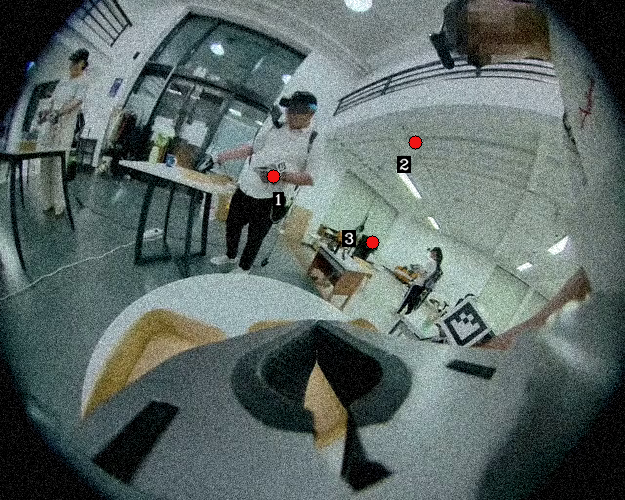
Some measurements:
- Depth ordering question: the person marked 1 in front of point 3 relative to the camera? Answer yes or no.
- Yes.
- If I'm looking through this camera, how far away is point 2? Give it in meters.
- Looks like 1.82 m.
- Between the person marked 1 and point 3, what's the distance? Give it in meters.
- It's about 4.78 m.
